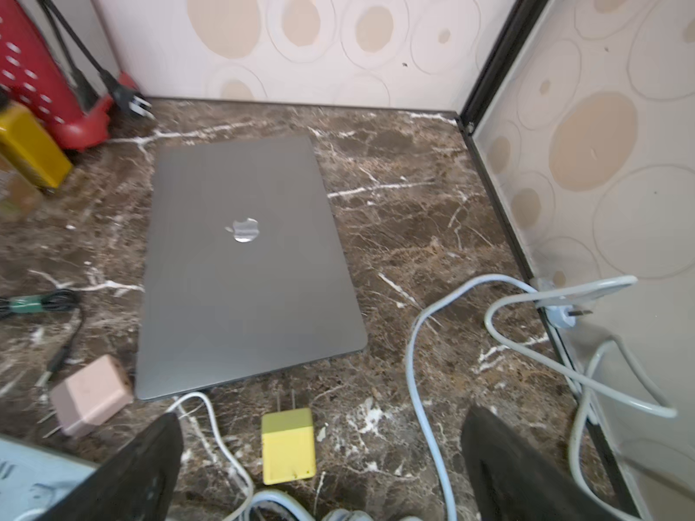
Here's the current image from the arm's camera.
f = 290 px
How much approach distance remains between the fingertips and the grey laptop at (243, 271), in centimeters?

21.3cm in the pointing direction.

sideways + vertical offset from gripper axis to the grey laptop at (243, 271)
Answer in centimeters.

It's 9.0cm to the left and 6.4cm down in the gripper's frame.

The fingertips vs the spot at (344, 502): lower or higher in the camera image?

In the camera image, the fingertips appear higher than the spot at (344, 502).

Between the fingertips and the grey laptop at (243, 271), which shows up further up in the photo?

The grey laptop at (243, 271) is further up in the photo.

